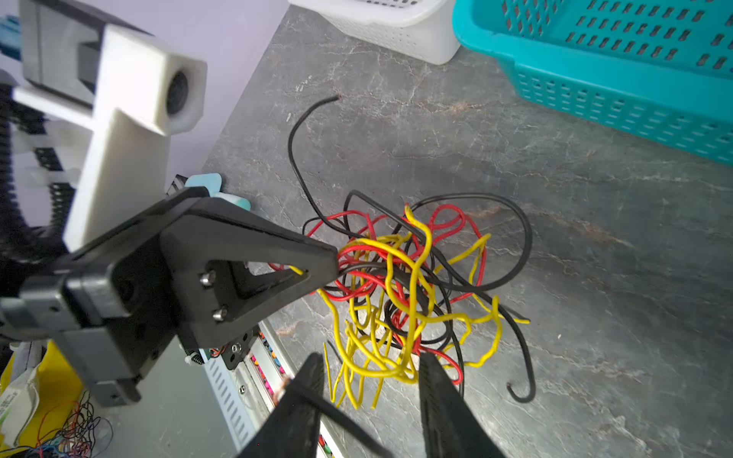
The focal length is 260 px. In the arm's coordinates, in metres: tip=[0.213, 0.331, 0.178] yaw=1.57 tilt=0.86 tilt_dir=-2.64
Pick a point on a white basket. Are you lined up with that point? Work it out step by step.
White basket: pixel (423, 39)
Spot straight below the gripper: (457, 322)
Error right in the picture ≈ 0.005 m, ignoring height (the point only appears left of the landing spot because of the viewpoint)
Error up in the picture ≈ 0.240 m
Picture right, in the arm's axes = (cos(yaw), sin(yaw)) = (cos(1.57), sin(1.57)) = (0.001, 1.000)
Picture up, in the arm's axes = (-sin(yaw), cos(yaw)) = (-1.000, 0.001)
Move = error right × picture right + error up × picture up = 0.005 × (0.001, 1.000) + 0.240 × (-1.000, 0.001) = (-0.240, 0.005) m
New position = tip + move = (0.213, 0.331) + (-0.240, 0.005) = (-0.027, 0.336) m
Distance to move = √((-0.240)² + 0.005²) = 0.240 m
Lined up (within 0.02 m)? 0.240 ≥ 0.02, so no
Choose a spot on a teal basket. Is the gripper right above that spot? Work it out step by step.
Teal basket: pixel (630, 65)
Spot straight below the gripper: (457, 322)
Error right in the picture ≈ 0.114 m
Error up in the picture ≈ 0.124 m
Picture right, in the arm's axes = (cos(yaw), sin(yaw)) = (cos(1.57), sin(1.57)) = (0.001, 1.000)
Picture up, in the arm's axes = (-sin(yaw), cos(yaw)) = (-1.000, 0.001)
Move = error right × picture right + error up × picture up = 0.114 × (0.001, 1.000) + 0.124 × (-1.000, 0.001) = (-0.124, 0.114) m
New position = tip + move = (0.213, 0.331) + (-0.124, 0.114) = (0.089, 0.445) m
Distance to move = √((-0.124)² + 0.114²) = 0.168 m
Lined up (within 0.02 m)? 0.168 ≥ 0.02, so no
